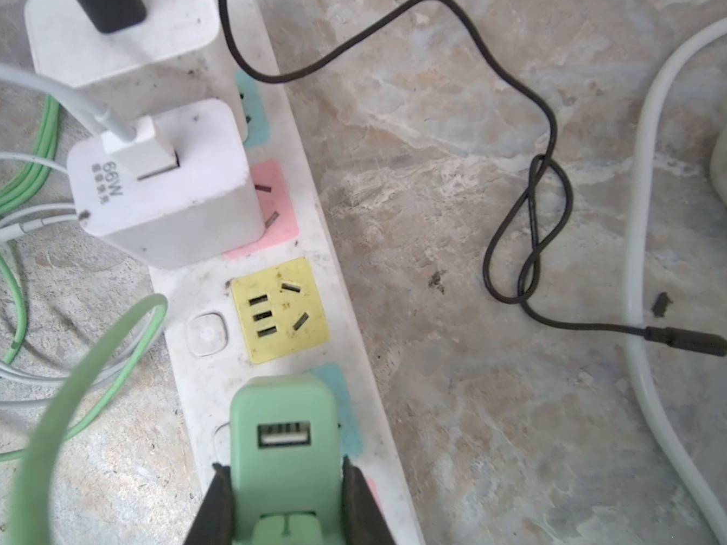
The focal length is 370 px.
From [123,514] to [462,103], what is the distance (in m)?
0.253

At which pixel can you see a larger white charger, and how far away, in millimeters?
(165,24), 96 millimeters

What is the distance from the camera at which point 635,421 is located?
0.191 metres

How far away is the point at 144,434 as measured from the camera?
6.24 inches

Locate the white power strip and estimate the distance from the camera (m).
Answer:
(195, 293), 0.142 m

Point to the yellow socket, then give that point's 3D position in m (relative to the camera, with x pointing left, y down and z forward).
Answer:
(279, 309), at (0.035, 0.015, 0.146)

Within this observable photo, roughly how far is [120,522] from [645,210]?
27.2 cm

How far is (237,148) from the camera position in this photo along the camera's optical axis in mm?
100

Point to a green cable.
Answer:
(52, 435)

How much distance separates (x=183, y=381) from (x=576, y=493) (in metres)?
0.180

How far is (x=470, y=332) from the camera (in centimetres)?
18.7

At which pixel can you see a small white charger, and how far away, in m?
(173, 184), 0.095 m

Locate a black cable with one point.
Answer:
(535, 223)

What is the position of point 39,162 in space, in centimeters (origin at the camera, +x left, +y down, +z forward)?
(16.8, -5.4, 16.2)

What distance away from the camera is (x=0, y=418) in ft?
0.489

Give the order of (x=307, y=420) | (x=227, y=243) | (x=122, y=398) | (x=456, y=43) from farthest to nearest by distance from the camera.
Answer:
(x=456, y=43), (x=122, y=398), (x=227, y=243), (x=307, y=420)

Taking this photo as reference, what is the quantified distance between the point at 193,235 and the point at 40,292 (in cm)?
11.9

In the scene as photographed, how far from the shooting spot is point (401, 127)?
19.7cm

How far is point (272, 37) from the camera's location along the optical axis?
194 millimetres

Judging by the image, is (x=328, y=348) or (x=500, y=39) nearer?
(x=328, y=348)

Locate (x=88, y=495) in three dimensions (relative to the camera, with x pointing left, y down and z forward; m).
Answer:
(0.132, 0.101, 0.151)

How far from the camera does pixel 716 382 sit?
0.651 ft

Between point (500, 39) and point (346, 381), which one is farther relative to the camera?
point (500, 39)
